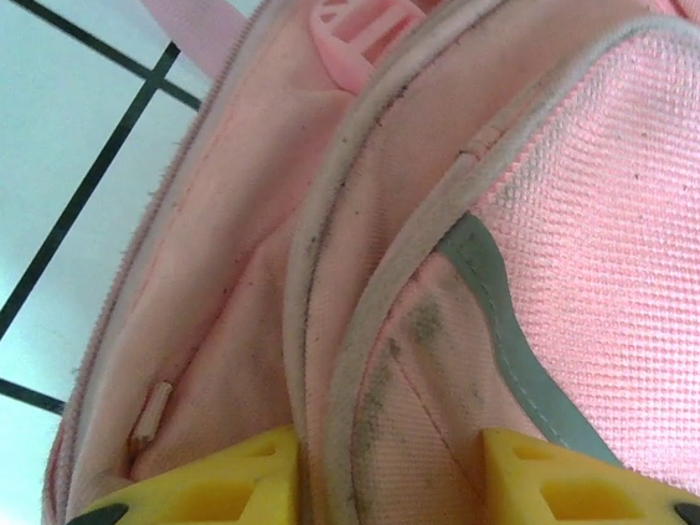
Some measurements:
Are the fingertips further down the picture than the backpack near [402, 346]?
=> Yes
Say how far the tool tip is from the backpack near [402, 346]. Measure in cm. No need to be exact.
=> Around 3 centimeters
